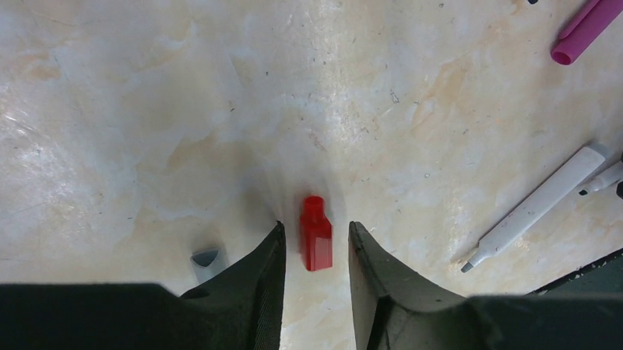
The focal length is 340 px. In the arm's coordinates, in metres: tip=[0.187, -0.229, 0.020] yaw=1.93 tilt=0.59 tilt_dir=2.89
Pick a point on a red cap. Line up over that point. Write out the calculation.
Red cap: at (315, 229)
Where the gripper would land: (319, 229)
Offset right in the image ≈ -0.002 m
Offset up in the image ≈ 0.001 m
Image right, in the arm's axes = (cos(yaw), sin(yaw)) = (cos(1.93), sin(1.93)) = (-0.352, 0.936)
Image up, in the arm's axes = (-sin(yaw), cos(yaw)) = (-0.936, -0.352)
Move = offset right × image right + offset up × image up = -0.002 × (-0.352, 0.936) + 0.001 × (-0.936, -0.352) = (0.000, -0.002) m
Target = tip + move = (0.187, -0.229) + (0.000, -0.002) = (0.187, -0.231) m
Distance to move = √(0.000² + (-0.002)²) = 0.002 m
Lined up before moving (within 0.02 m)? 0.002 < 0.02, so yes
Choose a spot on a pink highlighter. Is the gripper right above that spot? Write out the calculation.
Pink highlighter: at (600, 15)
Where the gripper would land: (319, 229)
Offset right in the image ≈ 0.137 m
Offset up in the image ≈ 0.089 m
Image right, in the arm's axes = (cos(yaw), sin(yaw)) = (cos(1.93), sin(1.93)) = (-0.352, 0.936)
Image up, in the arm's axes = (-sin(yaw), cos(yaw)) = (-0.936, -0.352)
Move = offset right × image right + offset up × image up = 0.137 × (-0.352, 0.936) + 0.089 × (-0.936, -0.352) = (-0.132, 0.097) m
Target = tip + move = (0.187, -0.229) + (-0.132, 0.097) = (0.055, -0.132) m
Distance to move = √((-0.132)² + 0.097²) = 0.164 m
Lined up (within 0.02 m)? 0.164 ≥ 0.02, so no
